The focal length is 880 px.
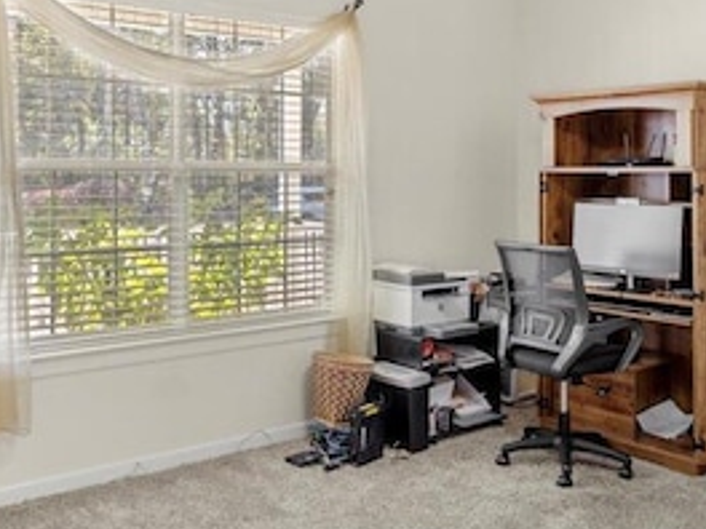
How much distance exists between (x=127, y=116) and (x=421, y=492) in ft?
6.54

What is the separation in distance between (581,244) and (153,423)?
2.38m

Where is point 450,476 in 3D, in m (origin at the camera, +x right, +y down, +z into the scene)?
(0.40, 0.89, 3.92)

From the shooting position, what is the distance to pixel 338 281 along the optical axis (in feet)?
14.7

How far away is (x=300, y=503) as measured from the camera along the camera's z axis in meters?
3.58

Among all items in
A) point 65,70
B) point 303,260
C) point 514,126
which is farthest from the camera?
point 514,126

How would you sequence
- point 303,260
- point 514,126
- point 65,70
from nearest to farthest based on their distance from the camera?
point 65,70
point 303,260
point 514,126

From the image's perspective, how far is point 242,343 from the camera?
4185 mm

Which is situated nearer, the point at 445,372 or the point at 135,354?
the point at 135,354

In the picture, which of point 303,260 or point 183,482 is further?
point 303,260

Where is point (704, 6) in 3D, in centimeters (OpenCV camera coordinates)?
(178, -133, 453)

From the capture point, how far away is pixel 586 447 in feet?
13.5

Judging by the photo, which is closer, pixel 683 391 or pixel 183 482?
pixel 183 482

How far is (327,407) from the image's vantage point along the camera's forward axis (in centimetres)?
431

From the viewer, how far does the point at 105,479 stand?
3.74m

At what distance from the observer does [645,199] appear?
4757mm

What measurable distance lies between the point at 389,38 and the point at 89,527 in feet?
9.30

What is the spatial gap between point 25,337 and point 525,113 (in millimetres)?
3309

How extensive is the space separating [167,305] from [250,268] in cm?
48

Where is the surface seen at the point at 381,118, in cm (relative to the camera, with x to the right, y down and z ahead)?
(14, -79, 467)

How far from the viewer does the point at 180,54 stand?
385 centimetres

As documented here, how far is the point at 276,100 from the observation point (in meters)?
4.25

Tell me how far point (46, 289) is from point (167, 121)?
90 centimetres
